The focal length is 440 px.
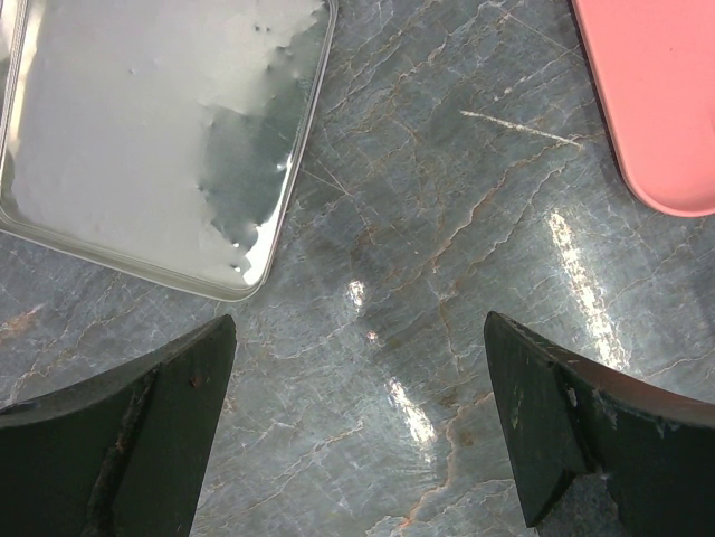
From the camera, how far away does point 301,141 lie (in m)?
0.245

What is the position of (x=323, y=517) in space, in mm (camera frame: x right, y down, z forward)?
(-25, 152, 267)

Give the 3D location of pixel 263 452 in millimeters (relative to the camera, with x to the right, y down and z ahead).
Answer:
(-62, 111, 267)

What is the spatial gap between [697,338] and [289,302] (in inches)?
8.93

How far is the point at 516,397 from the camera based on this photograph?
119 mm

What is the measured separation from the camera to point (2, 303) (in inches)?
10.78

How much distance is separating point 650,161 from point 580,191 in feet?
0.121

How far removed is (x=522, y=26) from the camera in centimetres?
22.9

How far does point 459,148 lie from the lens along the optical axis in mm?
238

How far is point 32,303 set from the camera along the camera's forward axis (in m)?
0.272

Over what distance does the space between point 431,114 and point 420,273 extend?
8.7cm

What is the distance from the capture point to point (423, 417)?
25.5 cm

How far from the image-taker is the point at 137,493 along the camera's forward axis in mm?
86

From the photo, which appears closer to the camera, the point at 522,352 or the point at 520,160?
the point at 522,352

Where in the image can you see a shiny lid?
(134,134)

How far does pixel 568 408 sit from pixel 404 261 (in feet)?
0.532

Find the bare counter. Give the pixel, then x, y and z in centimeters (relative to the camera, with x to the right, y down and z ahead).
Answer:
[447, 224], at (4.6, -2.5, 24.3)

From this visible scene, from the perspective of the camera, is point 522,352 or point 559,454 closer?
point 559,454

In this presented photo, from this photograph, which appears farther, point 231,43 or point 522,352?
point 231,43
